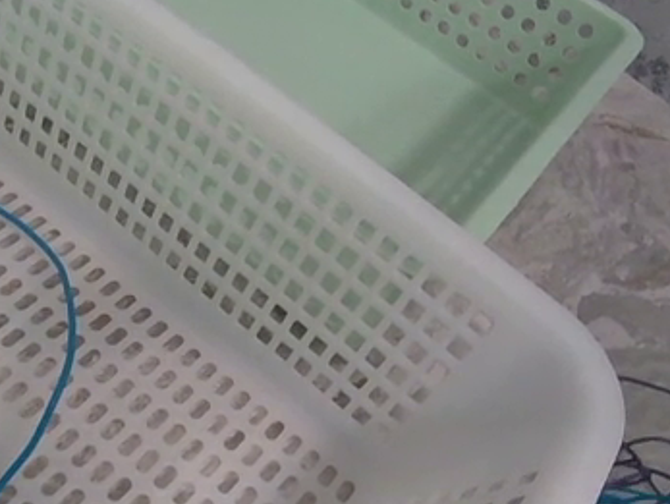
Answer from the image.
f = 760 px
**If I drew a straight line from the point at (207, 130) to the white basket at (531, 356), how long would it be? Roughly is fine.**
14 cm

